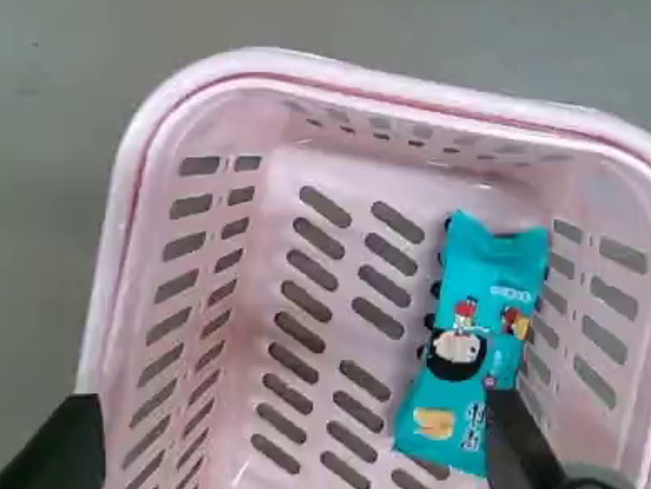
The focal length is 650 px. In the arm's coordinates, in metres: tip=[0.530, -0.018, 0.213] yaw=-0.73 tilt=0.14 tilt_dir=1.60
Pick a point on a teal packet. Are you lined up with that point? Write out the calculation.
Teal packet: at (471, 344)
Going straight down, the gripper lands at: (357, 261)
Error right in the picture ≈ 0.058 m
Error up in the picture ≈ -0.037 m
Picture right, in the arm's axes = (cos(yaw), sin(yaw)) = (cos(-0.73), sin(-0.73)) = (0.745, -0.667)
Picture up, in the arm's axes = (-sin(yaw), cos(yaw)) = (0.667, 0.745)
Move = error right * picture right + error up * picture up = 0.058 * (0.745, -0.667) + (-0.037) * (0.667, 0.745) = (0.019, -0.066) m
New position = tip + move = (0.530, -0.018) + (0.019, -0.066) = (0.549, -0.084) m
Distance to move = sqrt(0.019^2 + (-0.066)^2) = 0.069 m
Lined up (within 0.02 m)? 0.069 >= 0.02, so no
